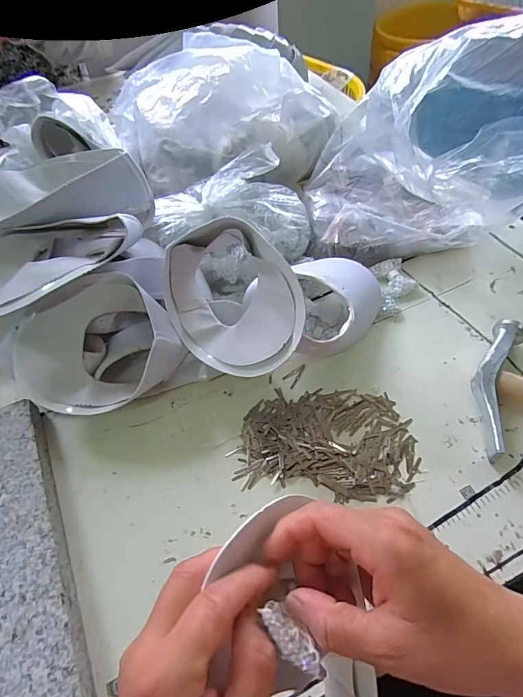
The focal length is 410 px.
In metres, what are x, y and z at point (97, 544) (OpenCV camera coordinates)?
(-0.136, 0.163, 0.345)

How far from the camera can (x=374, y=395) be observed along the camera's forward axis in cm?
40.1

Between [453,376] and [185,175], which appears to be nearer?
[453,376]

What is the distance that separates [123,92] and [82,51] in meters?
0.313

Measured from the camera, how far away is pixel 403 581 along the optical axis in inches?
7.62

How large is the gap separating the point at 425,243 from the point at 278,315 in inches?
9.55

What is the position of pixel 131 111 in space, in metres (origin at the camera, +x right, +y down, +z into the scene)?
(-0.178, -0.324, 0.565)

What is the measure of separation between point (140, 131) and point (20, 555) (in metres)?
0.508

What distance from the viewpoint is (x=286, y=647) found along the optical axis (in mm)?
204

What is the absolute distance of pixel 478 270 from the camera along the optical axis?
0.484m

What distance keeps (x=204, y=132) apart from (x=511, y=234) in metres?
0.410

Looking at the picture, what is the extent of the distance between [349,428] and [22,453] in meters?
0.297

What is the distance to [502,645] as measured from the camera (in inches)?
7.30

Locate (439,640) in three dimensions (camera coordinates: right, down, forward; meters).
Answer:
(0.080, 0.131, 0.185)

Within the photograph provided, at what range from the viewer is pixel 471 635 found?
0.609 ft

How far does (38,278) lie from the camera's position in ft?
1.212

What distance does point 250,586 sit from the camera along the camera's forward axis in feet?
0.702

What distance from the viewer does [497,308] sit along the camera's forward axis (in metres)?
0.449

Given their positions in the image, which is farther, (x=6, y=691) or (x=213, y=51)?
(x=213, y=51)

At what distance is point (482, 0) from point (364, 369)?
1.769 meters

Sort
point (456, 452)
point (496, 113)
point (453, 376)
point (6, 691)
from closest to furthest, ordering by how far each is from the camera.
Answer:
point (6, 691) < point (456, 452) < point (453, 376) < point (496, 113)

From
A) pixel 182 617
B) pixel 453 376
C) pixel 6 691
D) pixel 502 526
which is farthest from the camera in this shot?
pixel 453 376

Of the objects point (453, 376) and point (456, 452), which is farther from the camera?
point (453, 376)
